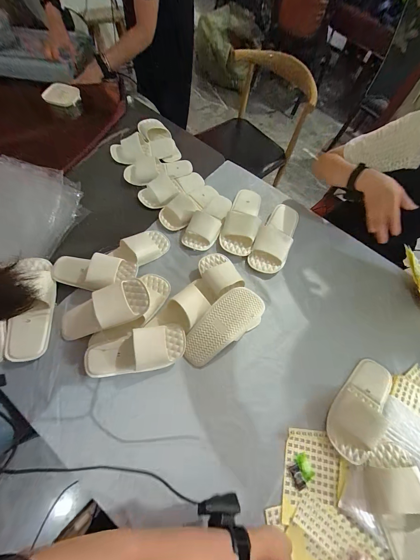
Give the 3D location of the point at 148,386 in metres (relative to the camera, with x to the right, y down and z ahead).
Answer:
(-0.147, 0.255, 0.528)

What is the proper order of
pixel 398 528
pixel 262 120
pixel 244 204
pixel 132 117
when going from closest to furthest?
pixel 398 528
pixel 244 204
pixel 132 117
pixel 262 120

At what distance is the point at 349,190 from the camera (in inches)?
23.82

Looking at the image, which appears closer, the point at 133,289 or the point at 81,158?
the point at 133,289

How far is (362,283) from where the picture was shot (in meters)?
0.627

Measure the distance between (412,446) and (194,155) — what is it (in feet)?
4.007

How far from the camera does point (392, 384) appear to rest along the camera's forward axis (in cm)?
54.0

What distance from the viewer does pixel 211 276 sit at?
1.963ft

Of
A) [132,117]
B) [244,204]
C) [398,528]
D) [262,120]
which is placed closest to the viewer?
[398,528]

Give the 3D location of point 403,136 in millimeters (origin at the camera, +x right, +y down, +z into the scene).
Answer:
(482, -358, 550)

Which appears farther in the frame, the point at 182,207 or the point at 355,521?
the point at 182,207

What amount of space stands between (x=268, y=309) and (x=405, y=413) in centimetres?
38.6

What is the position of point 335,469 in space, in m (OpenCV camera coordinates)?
(0.274, 0.413, 0.481)

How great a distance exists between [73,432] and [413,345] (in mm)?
857

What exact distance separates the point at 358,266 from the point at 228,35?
2316 millimetres

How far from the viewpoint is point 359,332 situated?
0.594 meters

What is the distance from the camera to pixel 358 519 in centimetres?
44.4

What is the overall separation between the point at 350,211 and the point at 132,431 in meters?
0.990

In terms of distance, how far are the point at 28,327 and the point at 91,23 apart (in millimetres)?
1915

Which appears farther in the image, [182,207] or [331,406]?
[182,207]

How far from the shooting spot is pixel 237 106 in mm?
1699

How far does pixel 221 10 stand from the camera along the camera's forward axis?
166.2 cm

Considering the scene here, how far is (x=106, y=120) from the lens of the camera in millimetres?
827
